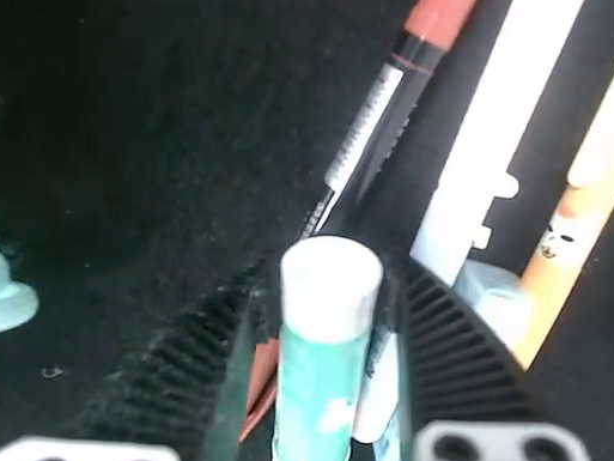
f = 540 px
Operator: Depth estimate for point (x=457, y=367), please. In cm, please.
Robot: About 9.7 centimeters.
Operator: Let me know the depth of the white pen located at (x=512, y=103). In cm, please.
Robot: About 11.5 centimeters.
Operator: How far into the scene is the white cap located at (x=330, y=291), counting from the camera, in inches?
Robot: About 4.5 inches.
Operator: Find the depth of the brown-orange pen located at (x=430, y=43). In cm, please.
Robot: About 11.2 centimeters.
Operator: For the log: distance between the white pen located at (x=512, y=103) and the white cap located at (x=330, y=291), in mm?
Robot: About 56 millimeters.
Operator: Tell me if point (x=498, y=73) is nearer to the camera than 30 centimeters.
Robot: Yes.
